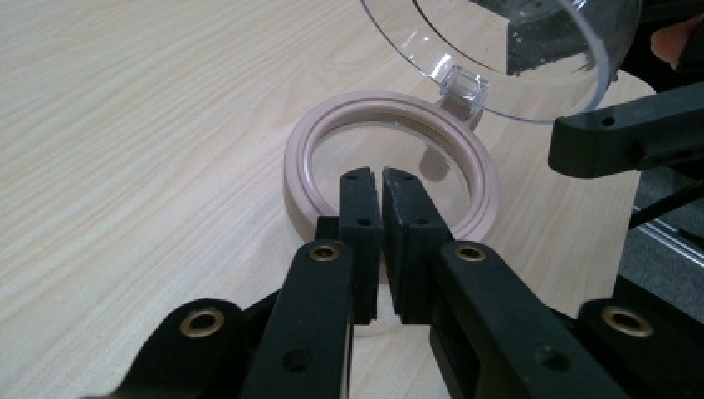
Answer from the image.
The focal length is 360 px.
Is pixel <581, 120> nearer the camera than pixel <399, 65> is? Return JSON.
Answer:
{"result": true}
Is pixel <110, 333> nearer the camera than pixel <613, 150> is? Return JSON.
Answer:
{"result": false}
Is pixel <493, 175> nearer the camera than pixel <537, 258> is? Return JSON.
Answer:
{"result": true}
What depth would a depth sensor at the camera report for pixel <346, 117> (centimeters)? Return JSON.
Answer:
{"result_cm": 15.0}
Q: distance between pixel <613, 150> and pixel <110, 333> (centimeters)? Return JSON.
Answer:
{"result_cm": 21.6}
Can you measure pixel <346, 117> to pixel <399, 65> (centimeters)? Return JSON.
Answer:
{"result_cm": 20.3}
